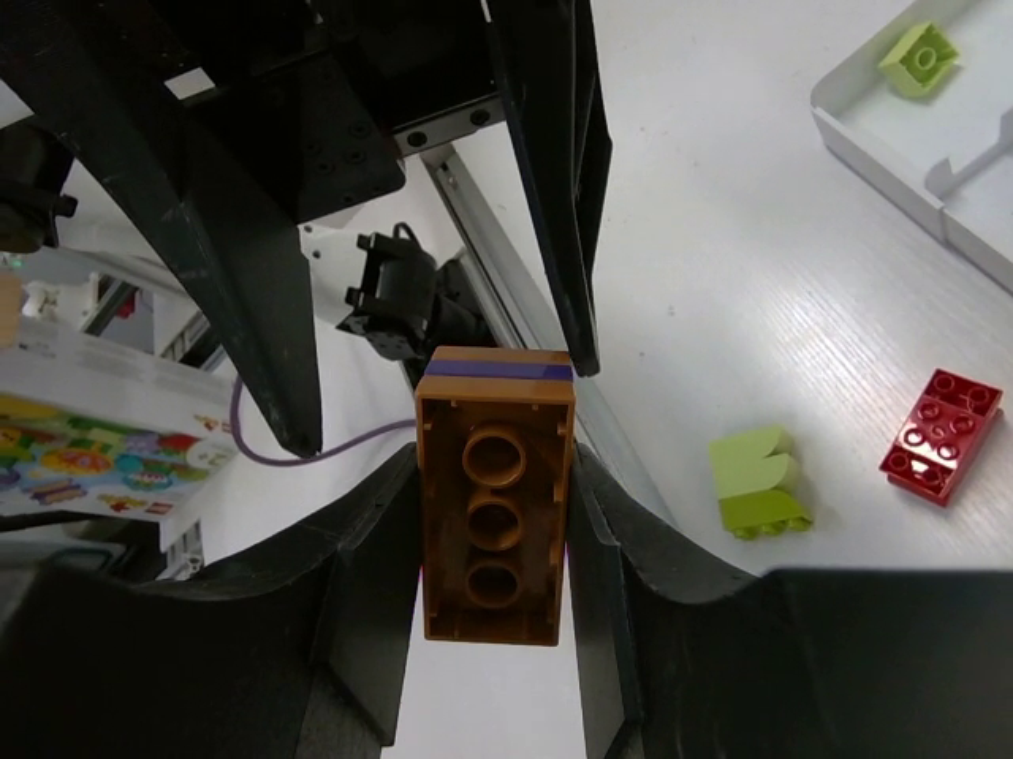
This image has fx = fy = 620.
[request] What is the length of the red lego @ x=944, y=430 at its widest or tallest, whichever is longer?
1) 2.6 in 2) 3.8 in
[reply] 1)
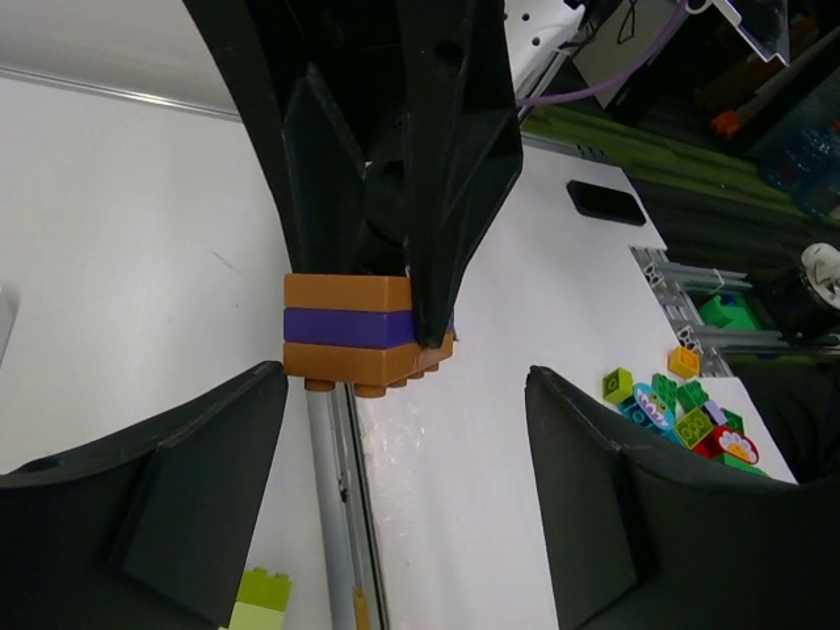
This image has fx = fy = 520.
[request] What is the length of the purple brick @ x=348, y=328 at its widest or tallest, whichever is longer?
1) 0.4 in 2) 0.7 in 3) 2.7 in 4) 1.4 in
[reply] 4)
